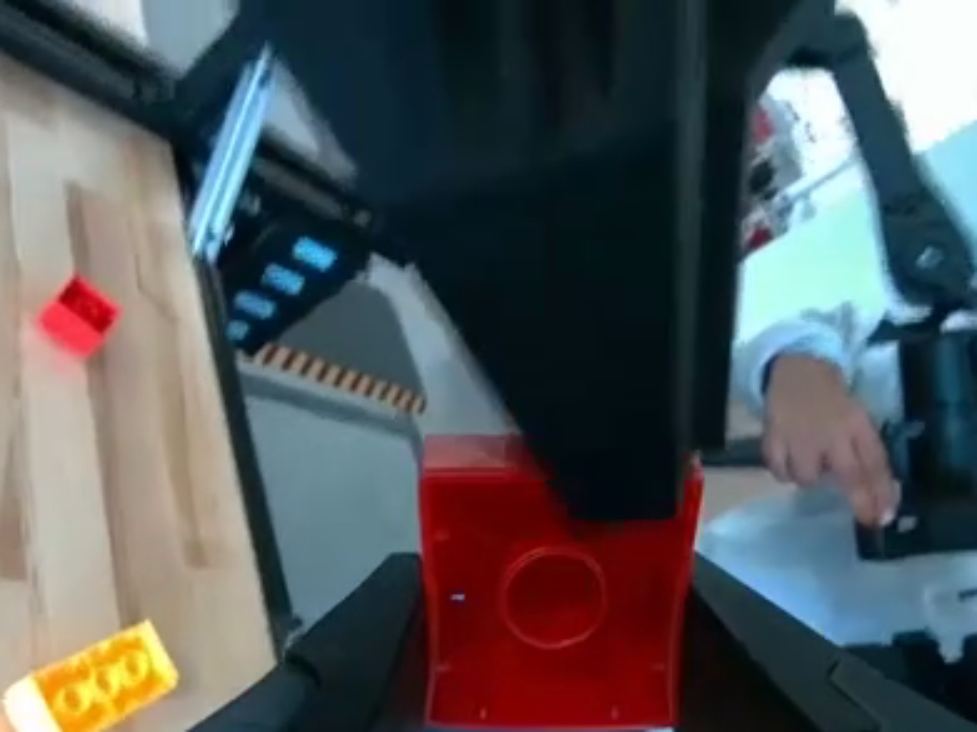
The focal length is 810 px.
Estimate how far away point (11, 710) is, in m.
0.334
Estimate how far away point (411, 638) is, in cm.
8.3
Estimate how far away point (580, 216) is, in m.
0.072
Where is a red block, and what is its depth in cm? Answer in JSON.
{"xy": [555, 590], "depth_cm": 9.8}
